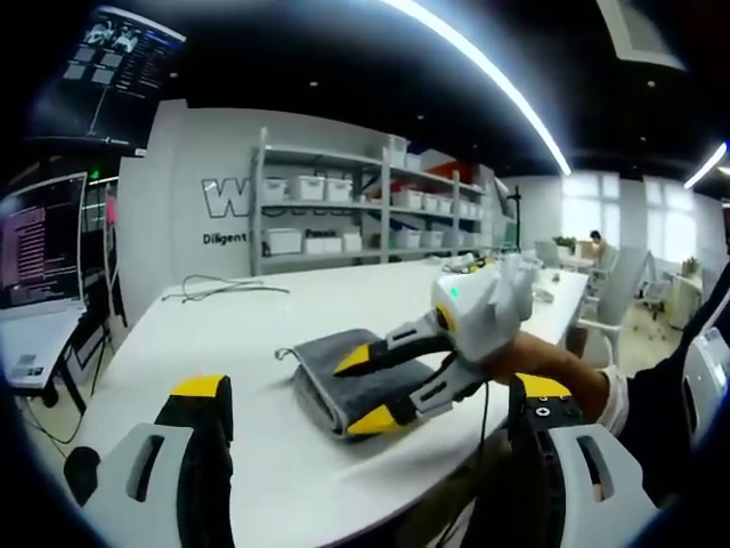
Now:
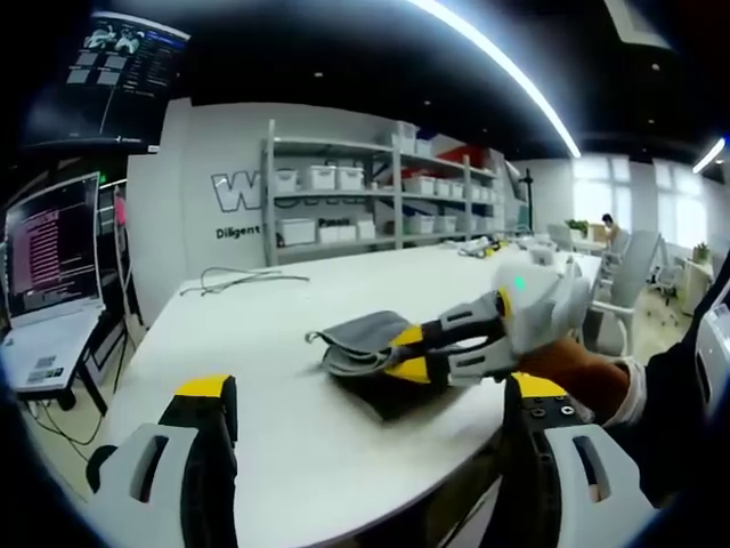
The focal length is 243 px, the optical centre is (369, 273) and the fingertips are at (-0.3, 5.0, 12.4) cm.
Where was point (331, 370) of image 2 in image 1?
[299, 388]
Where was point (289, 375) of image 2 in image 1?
[258, 391]
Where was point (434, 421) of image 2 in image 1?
[406, 442]
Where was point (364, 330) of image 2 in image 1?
[334, 349]
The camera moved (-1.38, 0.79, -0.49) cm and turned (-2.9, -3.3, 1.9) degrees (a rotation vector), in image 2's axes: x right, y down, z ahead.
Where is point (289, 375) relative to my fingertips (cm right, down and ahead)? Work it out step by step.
Same point in image 1: (258, 391)
Lens distortion: too large to triangulate
Estimated depth ≈ 33.9 cm
Right of the camera ≈ -12.5 cm
Down from the camera ≈ 15.7 cm
Offset = (right, down, depth) - fingertips = (-12.5, 15.7, 33.9) - (-0.3, 5.0, 12.4) = (-12.2, 10.7, 21.5) cm
Is that point where the fingertips would close? no
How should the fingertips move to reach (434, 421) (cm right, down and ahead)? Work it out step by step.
Same point in image 1: (406, 442)
Lens distortion: too large to triangulate
Estimated depth ≈ 24.0 cm
Right of the camera ≈ 7.6 cm
Down from the camera ≈ 17.4 cm
Offset = (right, down, depth) - fingertips = (7.6, 17.4, 24.0) - (-0.3, 5.0, 12.4) = (7.9, 12.4, 11.6) cm
Is that point where the fingertips would close? no
